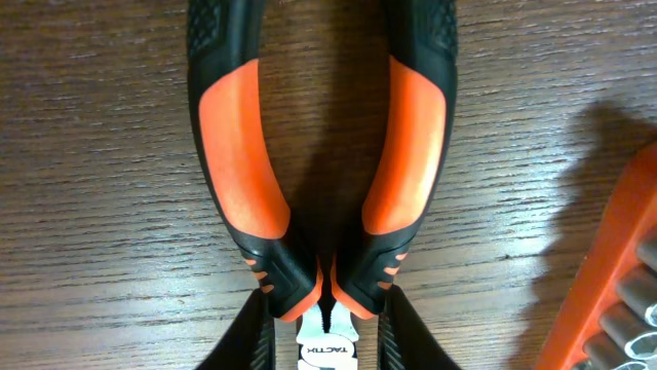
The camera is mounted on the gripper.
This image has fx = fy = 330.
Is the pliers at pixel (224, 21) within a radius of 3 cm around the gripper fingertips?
no

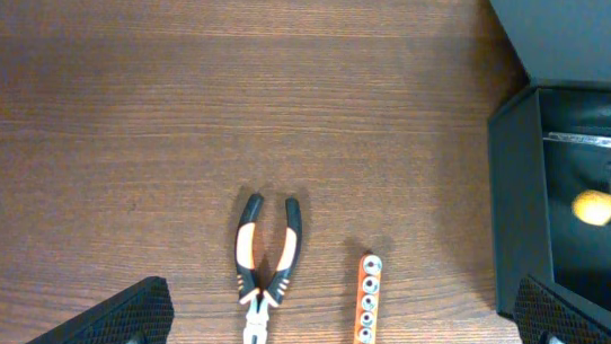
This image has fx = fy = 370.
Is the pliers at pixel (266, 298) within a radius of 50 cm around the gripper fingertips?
yes

